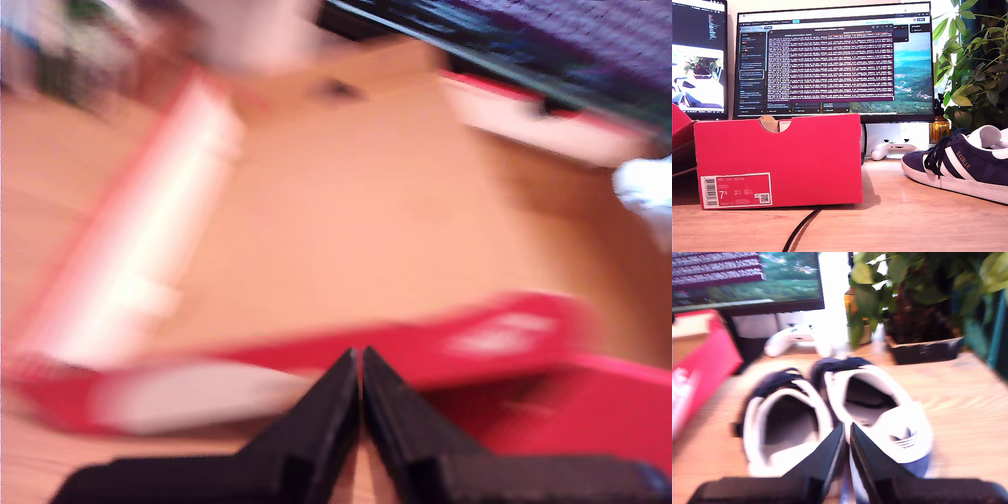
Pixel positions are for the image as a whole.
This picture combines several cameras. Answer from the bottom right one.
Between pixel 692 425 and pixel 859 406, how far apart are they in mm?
257

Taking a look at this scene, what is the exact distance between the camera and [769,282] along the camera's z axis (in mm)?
423

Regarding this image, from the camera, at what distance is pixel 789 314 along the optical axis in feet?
1.884

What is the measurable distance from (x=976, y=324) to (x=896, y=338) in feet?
0.463

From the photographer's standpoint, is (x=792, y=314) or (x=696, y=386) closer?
(x=696, y=386)

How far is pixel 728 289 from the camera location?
44.0 cm

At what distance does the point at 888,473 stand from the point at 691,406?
36.3cm

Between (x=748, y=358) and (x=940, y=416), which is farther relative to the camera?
(x=748, y=358)

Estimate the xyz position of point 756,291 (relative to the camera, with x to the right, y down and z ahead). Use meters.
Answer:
(-0.157, -0.157, 0.435)

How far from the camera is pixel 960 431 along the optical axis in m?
0.290

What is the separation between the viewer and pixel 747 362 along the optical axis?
0.524 meters

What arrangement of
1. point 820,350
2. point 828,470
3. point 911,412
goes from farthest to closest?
point 820,350 → point 911,412 → point 828,470

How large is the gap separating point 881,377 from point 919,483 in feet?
0.699

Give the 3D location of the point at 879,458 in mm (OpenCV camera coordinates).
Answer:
(14, 31, 90)

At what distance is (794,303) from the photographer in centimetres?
43.5

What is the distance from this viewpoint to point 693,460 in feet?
0.991

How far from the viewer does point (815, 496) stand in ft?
0.203
